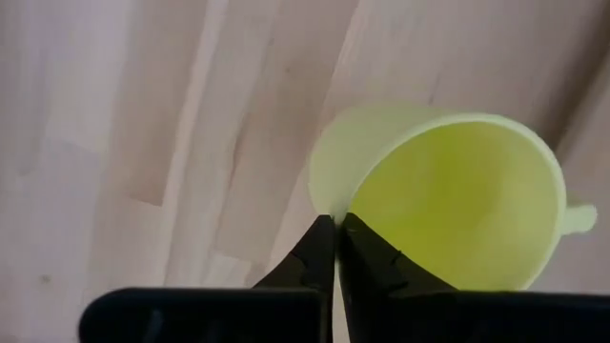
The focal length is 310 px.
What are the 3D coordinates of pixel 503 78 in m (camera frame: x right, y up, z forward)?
(0.139, 0.068, 0.216)

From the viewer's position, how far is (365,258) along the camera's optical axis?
2.73 inches

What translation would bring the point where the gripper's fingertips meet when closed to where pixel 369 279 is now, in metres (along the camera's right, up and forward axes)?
(0.003, -0.003, -0.046)

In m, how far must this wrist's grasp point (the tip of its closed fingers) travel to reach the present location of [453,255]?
0.058

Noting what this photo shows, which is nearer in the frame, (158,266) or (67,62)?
(67,62)

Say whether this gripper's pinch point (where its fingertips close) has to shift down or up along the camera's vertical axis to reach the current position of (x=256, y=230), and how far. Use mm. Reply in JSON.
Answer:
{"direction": "down", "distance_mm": 25}

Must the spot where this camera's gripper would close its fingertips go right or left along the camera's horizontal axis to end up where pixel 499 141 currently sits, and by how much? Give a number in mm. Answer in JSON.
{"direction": "right", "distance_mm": 62}

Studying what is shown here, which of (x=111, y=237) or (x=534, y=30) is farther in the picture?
(x=111, y=237)

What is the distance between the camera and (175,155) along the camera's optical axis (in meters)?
0.226

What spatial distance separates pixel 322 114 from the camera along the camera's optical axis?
8.67 inches

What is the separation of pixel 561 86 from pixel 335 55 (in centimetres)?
16.4

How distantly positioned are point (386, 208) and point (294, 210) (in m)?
0.094

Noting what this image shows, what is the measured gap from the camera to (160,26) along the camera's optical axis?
0.660 ft

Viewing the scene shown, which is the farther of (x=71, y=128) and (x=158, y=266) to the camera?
(x=158, y=266)

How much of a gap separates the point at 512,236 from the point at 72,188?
28.0 centimetres

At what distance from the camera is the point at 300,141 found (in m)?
0.225

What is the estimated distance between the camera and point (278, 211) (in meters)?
0.240

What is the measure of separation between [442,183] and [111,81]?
221 millimetres

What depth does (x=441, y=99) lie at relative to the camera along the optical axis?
8.64 inches

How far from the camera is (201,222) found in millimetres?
241

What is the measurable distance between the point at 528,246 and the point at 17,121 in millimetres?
310

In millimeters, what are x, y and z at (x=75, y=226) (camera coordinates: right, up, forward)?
(-182, -41, 239)

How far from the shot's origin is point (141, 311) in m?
0.034

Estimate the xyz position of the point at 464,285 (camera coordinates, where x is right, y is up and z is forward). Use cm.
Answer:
(6.1, -4.3, 12.0)

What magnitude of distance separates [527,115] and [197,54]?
239mm
